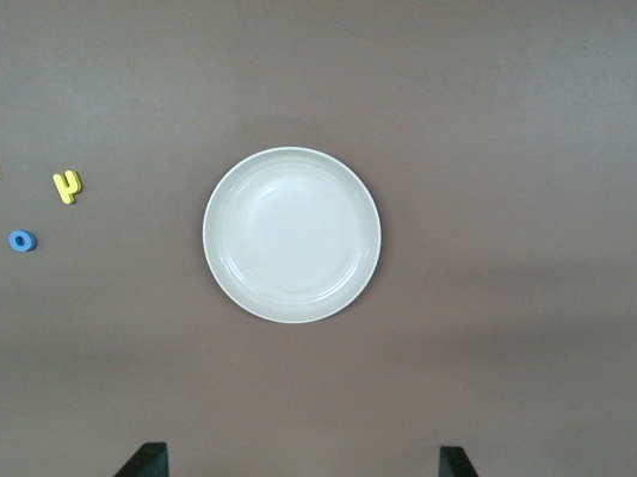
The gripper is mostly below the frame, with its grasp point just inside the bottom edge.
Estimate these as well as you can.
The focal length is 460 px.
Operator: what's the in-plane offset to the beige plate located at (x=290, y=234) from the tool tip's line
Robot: The in-plane displacement between the gripper axis and the beige plate located at (x=290, y=234) amounts to 41 millimeters left and 78 millimeters up.
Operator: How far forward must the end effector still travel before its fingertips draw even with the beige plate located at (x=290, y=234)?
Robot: Along where the gripper points, the separation between its tips and the beige plate located at (x=290, y=234) is 383 millimeters.
